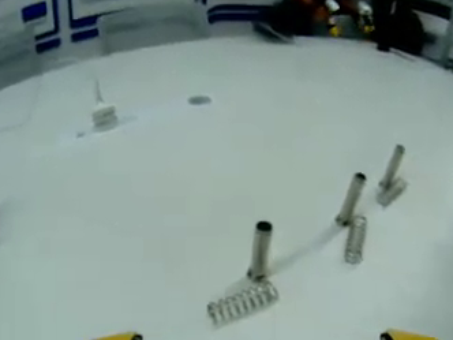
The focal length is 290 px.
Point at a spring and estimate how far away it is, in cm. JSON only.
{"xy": [232, 307], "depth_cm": 20.4}
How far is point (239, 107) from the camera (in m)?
0.474
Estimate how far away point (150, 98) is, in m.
0.484
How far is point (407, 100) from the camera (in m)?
0.633
